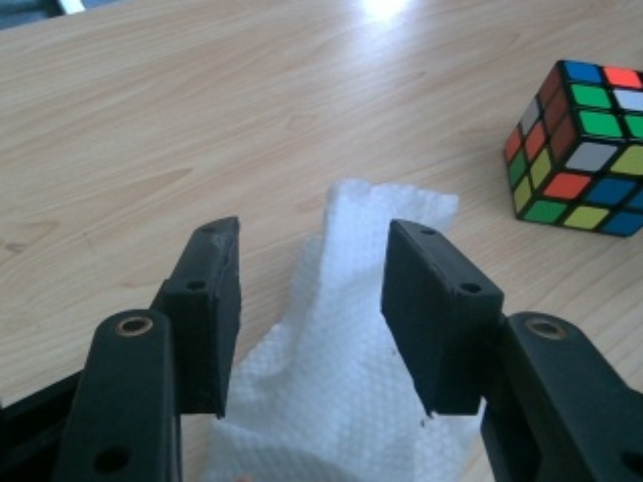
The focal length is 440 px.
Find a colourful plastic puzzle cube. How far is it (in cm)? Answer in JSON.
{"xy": [603, 143], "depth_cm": 17.9}
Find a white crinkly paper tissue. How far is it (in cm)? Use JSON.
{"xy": [324, 422], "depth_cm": 15.5}
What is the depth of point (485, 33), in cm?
32.7
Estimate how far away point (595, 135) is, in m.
0.18
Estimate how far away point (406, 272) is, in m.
0.09
